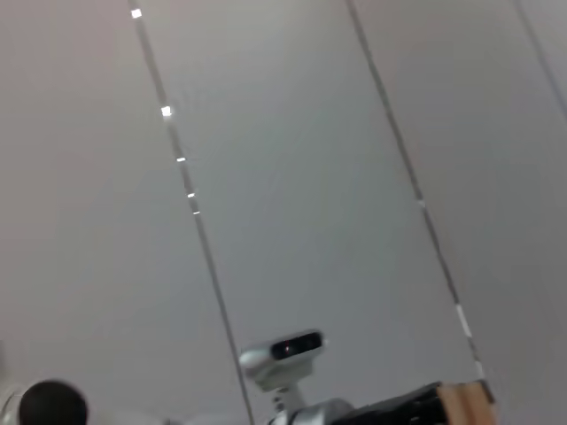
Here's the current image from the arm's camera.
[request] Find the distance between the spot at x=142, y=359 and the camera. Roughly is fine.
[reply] Roughly 34 inches from the viewpoint.
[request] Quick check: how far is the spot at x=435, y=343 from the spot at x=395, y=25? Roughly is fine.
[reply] approx 23 inches
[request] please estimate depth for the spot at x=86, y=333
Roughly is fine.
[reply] Maybe 33 inches.
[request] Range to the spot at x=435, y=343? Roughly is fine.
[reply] About 37 inches.
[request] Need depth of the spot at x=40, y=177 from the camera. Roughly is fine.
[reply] The spot at x=40, y=177 sits about 35 inches away.
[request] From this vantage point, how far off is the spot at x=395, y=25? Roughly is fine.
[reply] About 40 inches from the camera.
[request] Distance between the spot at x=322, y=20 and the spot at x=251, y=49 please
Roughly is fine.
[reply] Roughly 6 inches.
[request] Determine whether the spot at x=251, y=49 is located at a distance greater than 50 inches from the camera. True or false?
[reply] false
